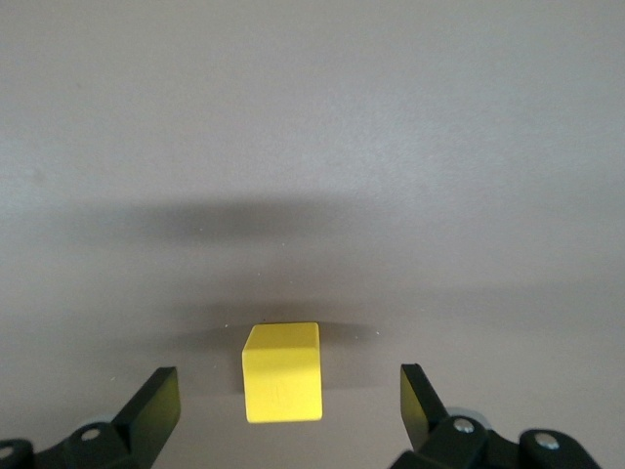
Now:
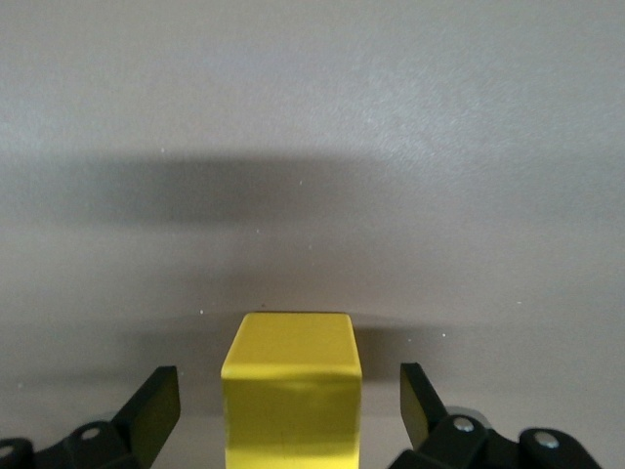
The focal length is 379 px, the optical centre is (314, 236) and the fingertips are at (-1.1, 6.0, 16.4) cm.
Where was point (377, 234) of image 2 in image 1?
[353, 260]
